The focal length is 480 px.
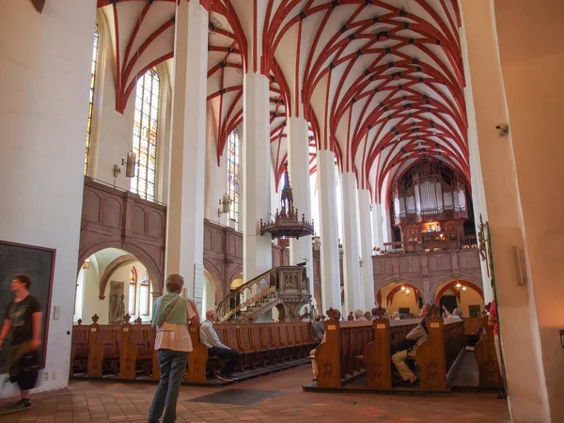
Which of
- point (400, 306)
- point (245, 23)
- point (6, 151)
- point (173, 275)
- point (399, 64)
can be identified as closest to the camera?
point (173, 275)

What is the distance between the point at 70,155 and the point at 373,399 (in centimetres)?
606

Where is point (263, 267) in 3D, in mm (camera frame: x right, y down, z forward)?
(-589, 1798, 15570)

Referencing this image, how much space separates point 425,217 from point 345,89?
1611cm

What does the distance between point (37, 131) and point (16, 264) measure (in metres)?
2.12

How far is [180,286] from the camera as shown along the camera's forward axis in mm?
4617

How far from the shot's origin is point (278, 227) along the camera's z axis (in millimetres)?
15133

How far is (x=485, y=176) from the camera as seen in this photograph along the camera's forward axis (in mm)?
5203

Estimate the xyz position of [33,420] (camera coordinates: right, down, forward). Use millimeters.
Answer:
(-2507, 2109, 4883)

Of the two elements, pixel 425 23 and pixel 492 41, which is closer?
pixel 492 41

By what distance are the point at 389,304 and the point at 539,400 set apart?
30981mm

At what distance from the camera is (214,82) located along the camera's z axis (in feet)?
75.8

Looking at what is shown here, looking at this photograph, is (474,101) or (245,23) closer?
(474,101)

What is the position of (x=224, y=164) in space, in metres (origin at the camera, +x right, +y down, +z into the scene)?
(-2.94, -2.41, 24.59)

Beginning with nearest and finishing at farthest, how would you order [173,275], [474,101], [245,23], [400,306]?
1. [173,275]
2. [474,101]
3. [245,23]
4. [400,306]

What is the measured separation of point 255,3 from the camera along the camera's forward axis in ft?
53.9

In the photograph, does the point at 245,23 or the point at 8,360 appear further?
the point at 245,23

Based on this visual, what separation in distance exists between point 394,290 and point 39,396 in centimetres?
2990

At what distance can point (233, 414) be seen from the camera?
16.9ft

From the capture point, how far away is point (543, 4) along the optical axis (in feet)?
15.3

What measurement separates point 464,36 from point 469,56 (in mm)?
368

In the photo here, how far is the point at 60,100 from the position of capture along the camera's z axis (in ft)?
26.4

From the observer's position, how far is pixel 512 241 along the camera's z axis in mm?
4828
